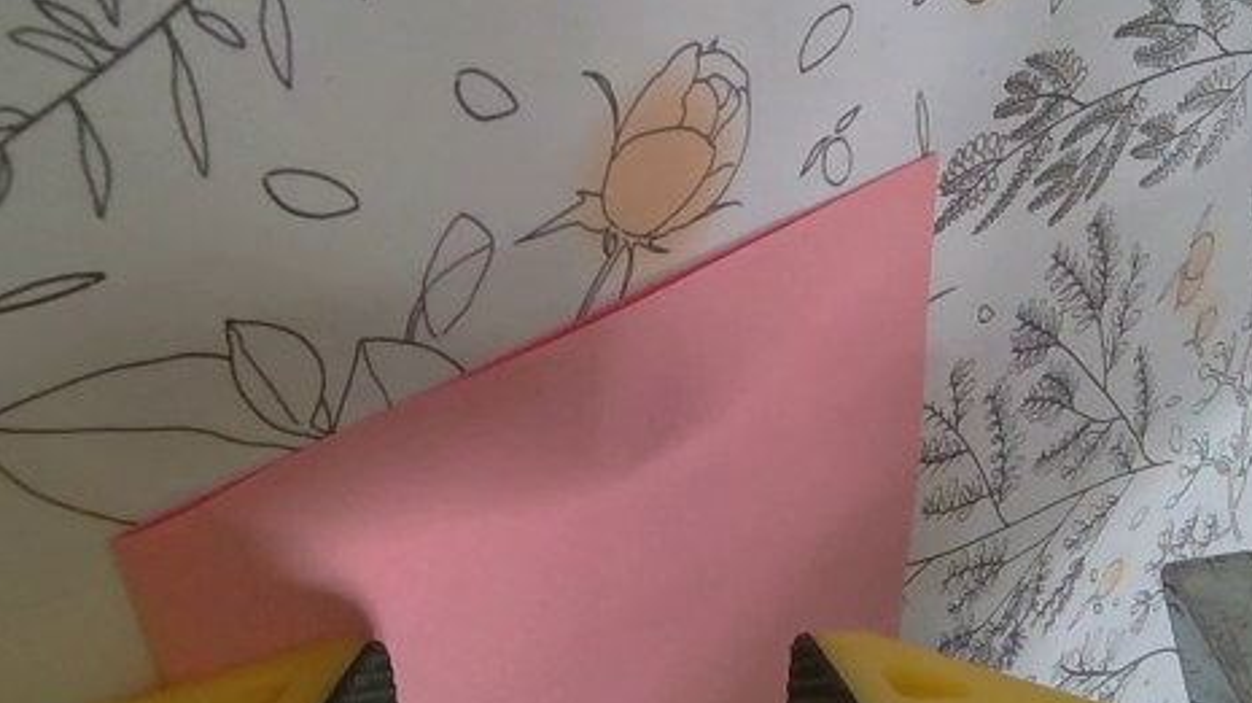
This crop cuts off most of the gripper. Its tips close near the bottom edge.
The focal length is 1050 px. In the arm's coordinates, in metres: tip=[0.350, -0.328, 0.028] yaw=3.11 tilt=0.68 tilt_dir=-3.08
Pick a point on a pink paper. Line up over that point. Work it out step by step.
Pink paper: at (590, 537)
Going straight down, the gripper lands at: (513, 615)
Offset right in the image ≈ 0.009 m
Offset up in the image ≈ 0.005 m
Image right, in the arm's axes = (cos(yaw), sin(yaw)) = (cos(3.11), sin(3.11)) = (-1.000, 0.032)
Image up, in the arm's axes = (-sin(yaw), cos(yaw)) = (-0.032, -1.000)
Move = offset right · image right + offset up · image up = 0.009 · (-1.000, 0.032) + 0.005 · (-0.032, -1.000) = (-0.009, -0.005) m
Goal = tip + move = (0.350, -0.328) + (-0.009, -0.005) = (0.341, -0.333) m
Length of the move = √((-0.009)² + (-0.005)²) = 0.010 m
Lined up already (within 0.02 m)? 0.010 < 0.02, so yes
